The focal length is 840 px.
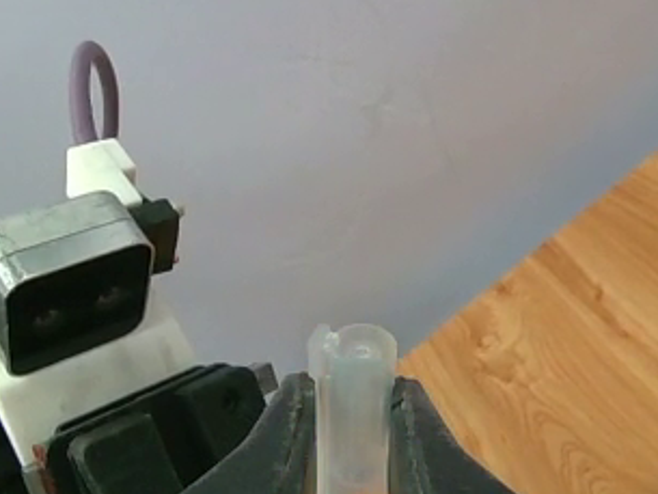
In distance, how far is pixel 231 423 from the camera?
0.236m

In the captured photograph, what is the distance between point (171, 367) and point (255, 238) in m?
0.511

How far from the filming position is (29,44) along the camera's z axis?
0.678 meters

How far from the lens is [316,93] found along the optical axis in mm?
728

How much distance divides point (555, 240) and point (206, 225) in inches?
12.20

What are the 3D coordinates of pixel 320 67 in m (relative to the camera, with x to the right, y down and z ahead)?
(-0.007, -0.151, 0.722)

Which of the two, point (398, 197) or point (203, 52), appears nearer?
point (203, 52)

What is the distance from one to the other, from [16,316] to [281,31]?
53.1 centimetres

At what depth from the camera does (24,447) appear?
0.230m

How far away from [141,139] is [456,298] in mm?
332

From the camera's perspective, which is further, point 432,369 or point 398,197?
point 398,197

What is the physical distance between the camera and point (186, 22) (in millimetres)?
691

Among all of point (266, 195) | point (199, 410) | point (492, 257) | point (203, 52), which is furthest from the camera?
point (492, 257)

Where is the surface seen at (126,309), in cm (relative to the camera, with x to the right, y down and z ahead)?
(-5.7, 1.8, 24.0)

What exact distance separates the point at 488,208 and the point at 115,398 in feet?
1.933

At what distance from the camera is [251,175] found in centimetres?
74.5

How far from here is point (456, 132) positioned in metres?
0.759

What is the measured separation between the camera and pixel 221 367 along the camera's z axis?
24.8cm

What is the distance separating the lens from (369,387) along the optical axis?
13.7 centimetres

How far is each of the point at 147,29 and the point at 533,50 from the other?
13.06 inches

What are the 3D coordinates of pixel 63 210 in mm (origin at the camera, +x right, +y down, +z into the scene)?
(-71, -10, 227)

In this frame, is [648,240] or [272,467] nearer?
[272,467]

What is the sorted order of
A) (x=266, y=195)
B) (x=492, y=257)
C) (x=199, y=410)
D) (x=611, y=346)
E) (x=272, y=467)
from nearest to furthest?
(x=272, y=467)
(x=199, y=410)
(x=611, y=346)
(x=266, y=195)
(x=492, y=257)
